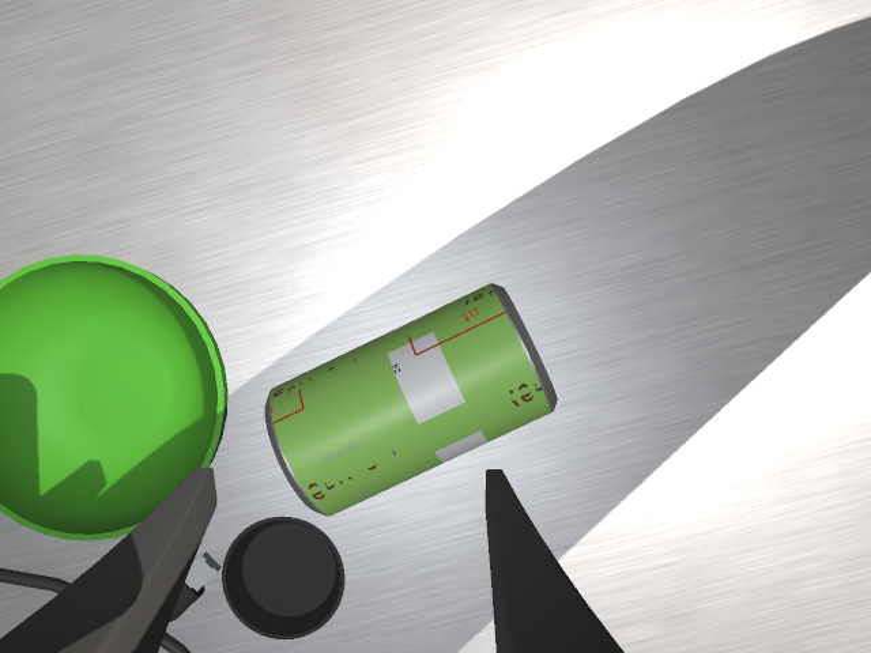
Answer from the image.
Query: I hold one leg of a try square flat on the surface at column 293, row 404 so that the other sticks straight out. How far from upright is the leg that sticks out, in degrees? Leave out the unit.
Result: 43
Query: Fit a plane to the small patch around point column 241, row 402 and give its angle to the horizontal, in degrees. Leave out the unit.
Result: 0
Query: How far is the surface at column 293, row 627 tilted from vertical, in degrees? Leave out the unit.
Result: 22
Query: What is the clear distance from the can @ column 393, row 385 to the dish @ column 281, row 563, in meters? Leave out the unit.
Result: 0.017
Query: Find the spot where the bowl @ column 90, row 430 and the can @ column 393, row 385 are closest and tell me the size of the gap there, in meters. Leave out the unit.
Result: 0.019
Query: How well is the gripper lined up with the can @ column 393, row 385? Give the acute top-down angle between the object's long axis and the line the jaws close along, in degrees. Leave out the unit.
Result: 26
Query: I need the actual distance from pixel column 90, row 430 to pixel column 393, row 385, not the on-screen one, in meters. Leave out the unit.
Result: 0.177
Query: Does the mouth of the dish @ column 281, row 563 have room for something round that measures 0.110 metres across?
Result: No
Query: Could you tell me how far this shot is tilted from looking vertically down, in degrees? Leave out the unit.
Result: 3
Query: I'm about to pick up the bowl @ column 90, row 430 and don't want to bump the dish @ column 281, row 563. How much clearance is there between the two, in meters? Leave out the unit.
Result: 0.035
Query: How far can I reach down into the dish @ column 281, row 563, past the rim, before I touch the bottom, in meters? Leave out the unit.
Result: 0.012
